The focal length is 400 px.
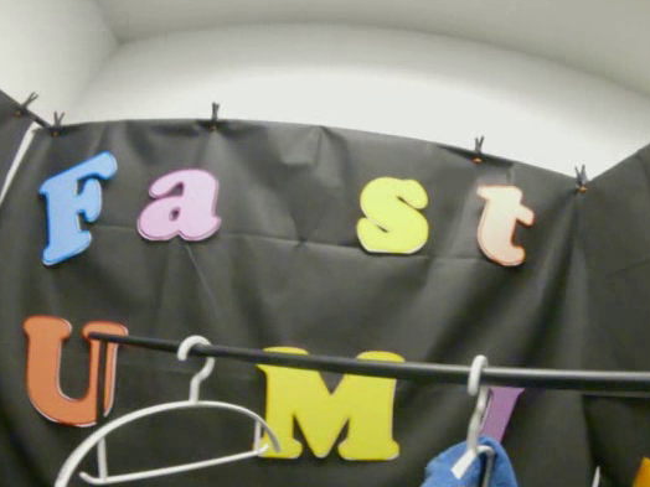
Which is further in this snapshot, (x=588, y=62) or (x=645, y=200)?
(x=588, y=62)

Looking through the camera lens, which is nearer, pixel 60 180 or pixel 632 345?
pixel 632 345

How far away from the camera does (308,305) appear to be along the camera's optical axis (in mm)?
835

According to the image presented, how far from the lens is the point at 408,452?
2.353 feet

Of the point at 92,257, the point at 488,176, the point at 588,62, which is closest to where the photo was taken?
the point at 92,257

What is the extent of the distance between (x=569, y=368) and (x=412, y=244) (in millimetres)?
536

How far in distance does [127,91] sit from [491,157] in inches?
66.18

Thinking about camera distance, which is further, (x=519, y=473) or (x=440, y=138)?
(x=440, y=138)

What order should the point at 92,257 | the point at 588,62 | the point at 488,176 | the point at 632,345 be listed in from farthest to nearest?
1. the point at 588,62
2. the point at 488,176
3. the point at 92,257
4. the point at 632,345

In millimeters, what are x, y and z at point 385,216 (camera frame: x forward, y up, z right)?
(913, 75, 138)

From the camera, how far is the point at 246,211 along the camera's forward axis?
0.92m

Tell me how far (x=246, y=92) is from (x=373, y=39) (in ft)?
2.47

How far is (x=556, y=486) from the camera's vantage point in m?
0.66

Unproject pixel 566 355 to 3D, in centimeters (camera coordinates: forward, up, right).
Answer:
(81.5, -29.4, 60.7)

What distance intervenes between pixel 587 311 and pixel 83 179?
1378mm

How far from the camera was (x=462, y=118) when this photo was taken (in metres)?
1.49

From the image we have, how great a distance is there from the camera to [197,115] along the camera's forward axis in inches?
41.10

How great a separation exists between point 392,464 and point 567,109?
174.2cm

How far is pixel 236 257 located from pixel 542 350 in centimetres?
78.6

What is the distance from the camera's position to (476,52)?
1.71 m

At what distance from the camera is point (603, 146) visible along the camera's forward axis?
52.31 inches

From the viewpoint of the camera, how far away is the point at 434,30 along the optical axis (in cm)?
178.5

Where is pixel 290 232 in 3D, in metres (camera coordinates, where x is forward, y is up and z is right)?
(0.902, 0.031, -0.078)
